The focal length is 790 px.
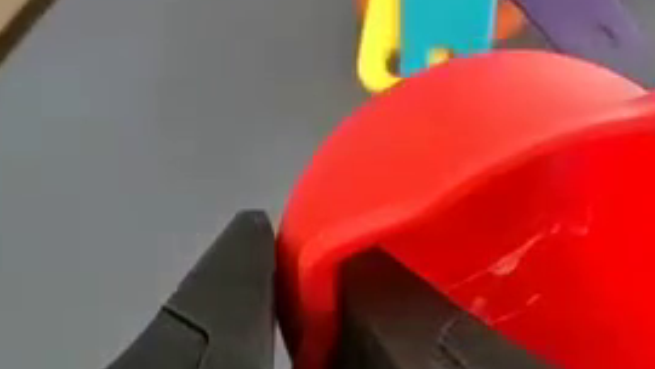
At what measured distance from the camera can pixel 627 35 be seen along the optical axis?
0.279m

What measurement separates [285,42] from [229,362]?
0.314 meters

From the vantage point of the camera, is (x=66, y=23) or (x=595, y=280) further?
(x=66, y=23)

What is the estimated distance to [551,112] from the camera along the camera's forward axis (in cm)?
9.3

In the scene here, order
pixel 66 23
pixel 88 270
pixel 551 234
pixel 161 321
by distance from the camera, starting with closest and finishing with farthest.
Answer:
pixel 161 321
pixel 551 234
pixel 88 270
pixel 66 23

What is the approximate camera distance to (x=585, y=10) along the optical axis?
0.927ft

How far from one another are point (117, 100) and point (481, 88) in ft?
0.951

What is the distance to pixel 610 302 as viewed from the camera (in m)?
0.125

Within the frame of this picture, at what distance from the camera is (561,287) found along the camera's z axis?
126 millimetres

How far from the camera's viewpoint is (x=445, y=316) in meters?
0.078

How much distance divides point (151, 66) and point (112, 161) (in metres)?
0.057

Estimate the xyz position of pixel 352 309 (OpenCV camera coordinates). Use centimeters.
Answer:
(0.2, 1.2, 7.9)

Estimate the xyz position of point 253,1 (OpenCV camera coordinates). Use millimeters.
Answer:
(-38, -92, 391)

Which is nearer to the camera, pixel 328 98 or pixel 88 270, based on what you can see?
pixel 88 270

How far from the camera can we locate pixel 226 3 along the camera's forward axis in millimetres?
393

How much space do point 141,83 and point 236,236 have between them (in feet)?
0.941

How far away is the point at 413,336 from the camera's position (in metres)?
0.074
